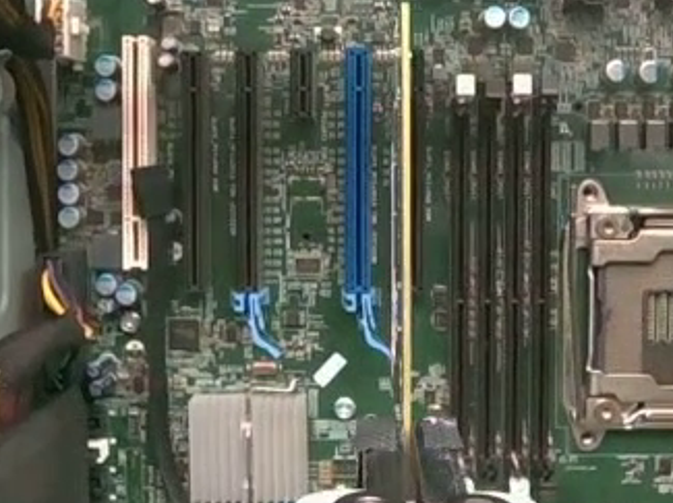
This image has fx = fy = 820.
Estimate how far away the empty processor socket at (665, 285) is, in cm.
31.2
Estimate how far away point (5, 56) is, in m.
0.27
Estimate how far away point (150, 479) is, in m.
0.32
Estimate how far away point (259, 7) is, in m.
0.31
